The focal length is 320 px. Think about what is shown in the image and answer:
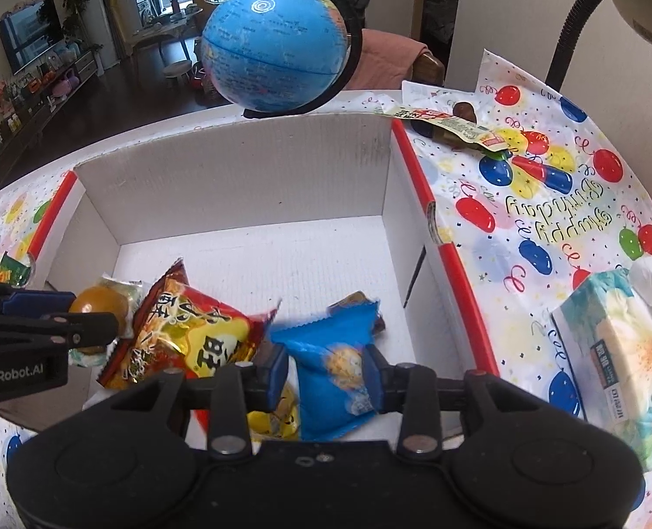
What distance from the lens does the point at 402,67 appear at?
0.587 m

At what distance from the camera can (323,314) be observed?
0.249m

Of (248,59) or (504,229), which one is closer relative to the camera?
(248,59)

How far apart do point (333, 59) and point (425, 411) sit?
276 millimetres

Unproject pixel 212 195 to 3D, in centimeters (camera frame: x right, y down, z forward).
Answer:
(-9.8, -6.0, 26.7)

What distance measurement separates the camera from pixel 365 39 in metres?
0.591

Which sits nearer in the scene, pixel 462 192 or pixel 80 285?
pixel 80 285

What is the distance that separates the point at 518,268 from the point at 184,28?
3505 mm

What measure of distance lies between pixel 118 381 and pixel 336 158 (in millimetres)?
227

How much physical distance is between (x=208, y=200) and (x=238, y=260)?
6.0 centimetres

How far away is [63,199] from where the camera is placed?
0.199 metres

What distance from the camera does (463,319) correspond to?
13.7 centimetres

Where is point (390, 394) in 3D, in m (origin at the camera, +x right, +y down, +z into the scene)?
(0.019, 0.039, 0.092)

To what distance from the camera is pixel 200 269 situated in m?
0.276

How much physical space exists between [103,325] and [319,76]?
9.78 inches

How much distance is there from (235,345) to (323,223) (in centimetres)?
15.6

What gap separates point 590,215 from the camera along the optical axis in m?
0.280

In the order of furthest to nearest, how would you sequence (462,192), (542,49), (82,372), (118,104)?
(118,104), (542,49), (462,192), (82,372)

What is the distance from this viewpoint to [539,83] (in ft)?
1.060

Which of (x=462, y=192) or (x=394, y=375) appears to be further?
(x=462, y=192)

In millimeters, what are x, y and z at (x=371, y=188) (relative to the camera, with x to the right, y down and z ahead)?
(40, -67, 278)

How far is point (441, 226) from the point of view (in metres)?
0.174

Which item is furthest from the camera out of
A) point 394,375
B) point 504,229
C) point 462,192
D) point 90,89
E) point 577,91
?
point 90,89
